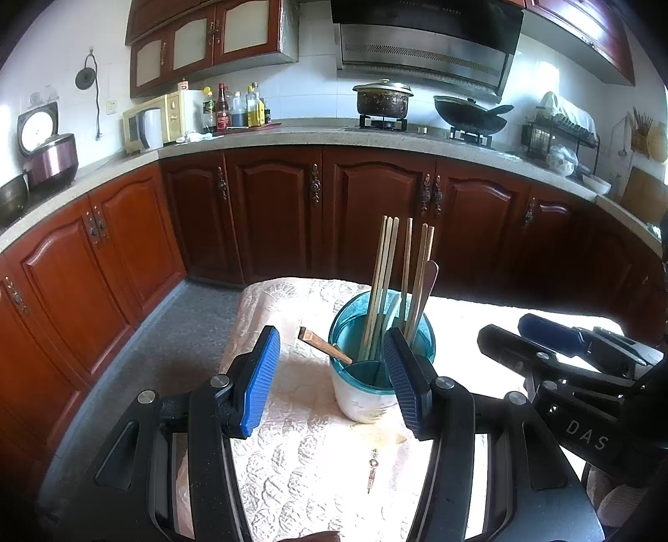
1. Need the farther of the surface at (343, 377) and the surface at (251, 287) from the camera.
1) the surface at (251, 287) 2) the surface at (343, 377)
1) the surface at (251, 287)
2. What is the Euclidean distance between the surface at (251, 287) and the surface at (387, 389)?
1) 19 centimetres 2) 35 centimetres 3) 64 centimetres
2) 35 centimetres
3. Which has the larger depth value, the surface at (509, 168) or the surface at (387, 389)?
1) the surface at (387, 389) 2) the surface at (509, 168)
2) the surface at (509, 168)
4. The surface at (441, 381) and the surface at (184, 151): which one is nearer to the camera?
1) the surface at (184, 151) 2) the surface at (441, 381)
2) the surface at (441, 381)
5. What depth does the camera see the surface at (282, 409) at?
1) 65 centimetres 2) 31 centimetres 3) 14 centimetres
2) 31 centimetres
